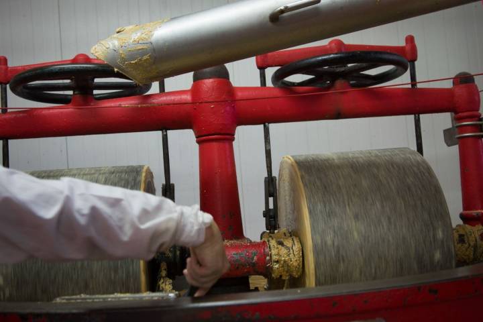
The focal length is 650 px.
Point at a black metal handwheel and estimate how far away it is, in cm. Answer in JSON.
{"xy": [74, 82], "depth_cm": 212.5}
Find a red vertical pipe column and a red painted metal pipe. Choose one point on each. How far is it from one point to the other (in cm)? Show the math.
Red vertical pipe column: pixel (217, 153), depth ≈ 205.8 cm
Red painted metal pipe: pixel (339, 104), depth ≈ 216.1 cm
Gap across the image ≈ 43.5 cm
Depth gap = 216.1 - 205.8 = 10.3 cm
Total distance = √(gap across the image² + depth gap²) = √(43.5² + 10.3²) = 44.7 cm
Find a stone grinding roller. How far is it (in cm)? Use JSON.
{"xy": [364, 215], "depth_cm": 183.5}
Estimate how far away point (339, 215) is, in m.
1.831
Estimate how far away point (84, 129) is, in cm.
214.2
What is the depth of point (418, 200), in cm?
188.2
